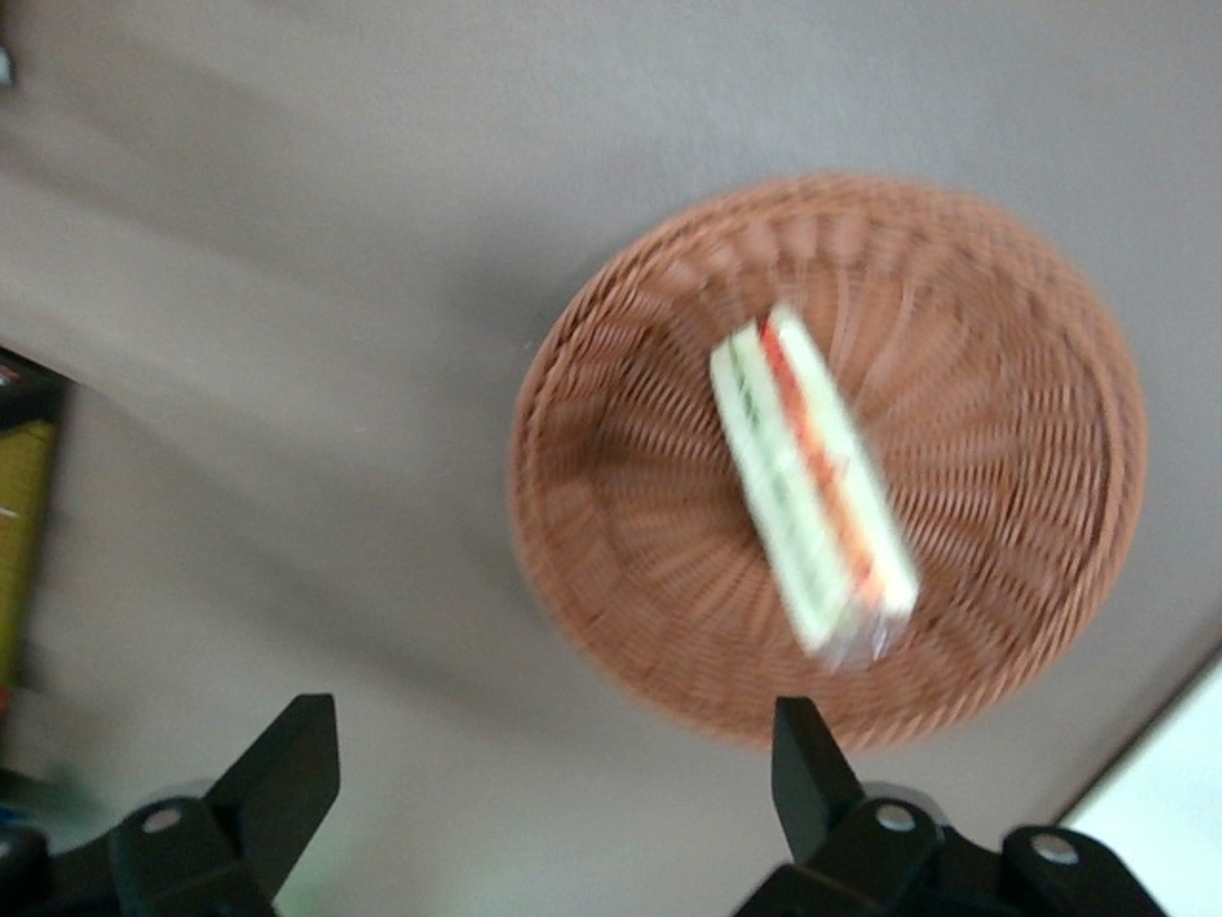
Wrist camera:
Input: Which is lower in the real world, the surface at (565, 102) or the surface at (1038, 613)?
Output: The surface at (565, 102).
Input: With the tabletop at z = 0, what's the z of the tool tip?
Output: 25.6 centimetres.
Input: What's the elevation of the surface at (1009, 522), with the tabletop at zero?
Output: 1.7 centimetres.
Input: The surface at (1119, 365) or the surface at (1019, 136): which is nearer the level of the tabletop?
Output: The surface at (1019, 136).
